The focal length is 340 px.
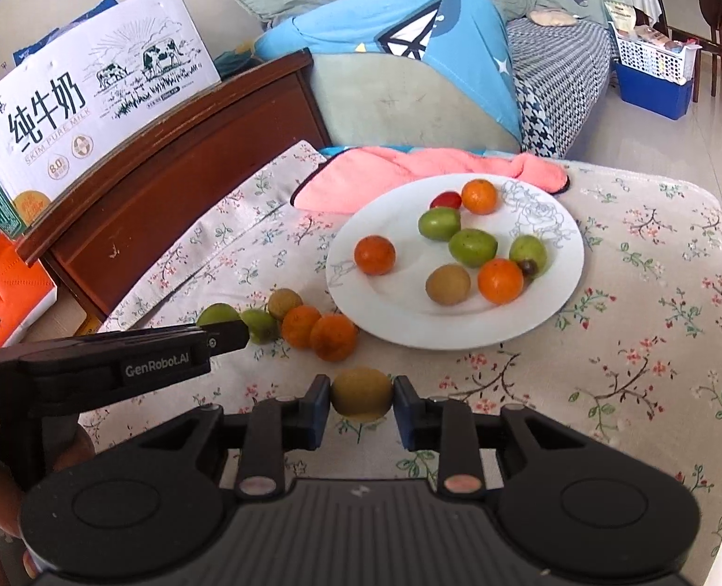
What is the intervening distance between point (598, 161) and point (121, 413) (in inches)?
50.13

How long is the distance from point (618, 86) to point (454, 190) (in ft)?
6.157

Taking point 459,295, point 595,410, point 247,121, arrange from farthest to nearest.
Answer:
point 247,121 > point 459,295 > point 595,410

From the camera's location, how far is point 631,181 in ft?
0.895

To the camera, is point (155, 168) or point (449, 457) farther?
point (155, 168)

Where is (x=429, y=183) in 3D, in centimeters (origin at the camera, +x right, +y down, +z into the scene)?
(6.8, -10.9, 33.0)

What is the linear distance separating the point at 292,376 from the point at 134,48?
0.473 metres

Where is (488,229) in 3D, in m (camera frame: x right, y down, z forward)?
(0.107, -0.054, 0.274)

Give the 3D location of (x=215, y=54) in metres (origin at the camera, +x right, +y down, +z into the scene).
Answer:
(-0.349, -0.579, 0.641)

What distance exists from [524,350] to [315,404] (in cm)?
14.5

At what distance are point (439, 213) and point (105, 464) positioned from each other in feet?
0.868

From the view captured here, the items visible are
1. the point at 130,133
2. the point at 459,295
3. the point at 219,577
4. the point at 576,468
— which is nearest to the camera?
the point at 219,577

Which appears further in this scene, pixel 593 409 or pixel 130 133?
pixel 130 133

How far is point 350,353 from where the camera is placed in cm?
22.7

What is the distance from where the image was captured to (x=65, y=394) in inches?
3.07

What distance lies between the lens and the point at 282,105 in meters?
0.467

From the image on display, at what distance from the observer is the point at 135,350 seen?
97mm

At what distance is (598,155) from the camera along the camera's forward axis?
89.0 cm

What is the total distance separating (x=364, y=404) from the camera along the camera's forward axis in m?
0.126

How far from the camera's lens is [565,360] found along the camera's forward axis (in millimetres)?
180

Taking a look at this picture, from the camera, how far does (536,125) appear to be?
420 mm

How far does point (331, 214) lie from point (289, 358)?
0.612 feet

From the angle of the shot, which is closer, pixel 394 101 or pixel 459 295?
pixel 459 295
